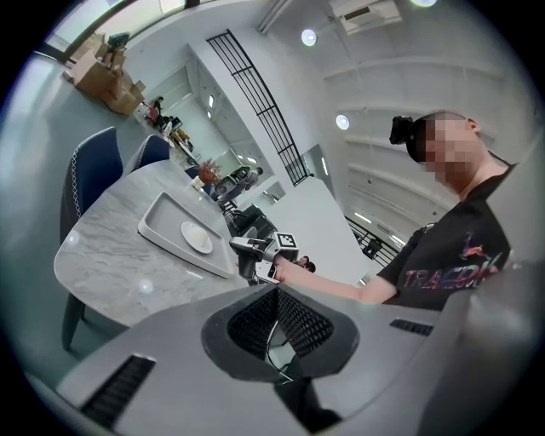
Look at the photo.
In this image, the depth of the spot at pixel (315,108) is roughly 3.82 m.
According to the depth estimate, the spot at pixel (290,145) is 4.34 m from the camera.
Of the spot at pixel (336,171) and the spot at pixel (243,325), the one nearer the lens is the spot at pixel (243,325).
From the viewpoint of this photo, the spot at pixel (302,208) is 3.94 m away.
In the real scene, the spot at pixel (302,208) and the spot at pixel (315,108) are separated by 3.89 m, point to point.
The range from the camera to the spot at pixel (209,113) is 4.39 m.
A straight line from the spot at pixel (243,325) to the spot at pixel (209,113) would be 7.08 m long.
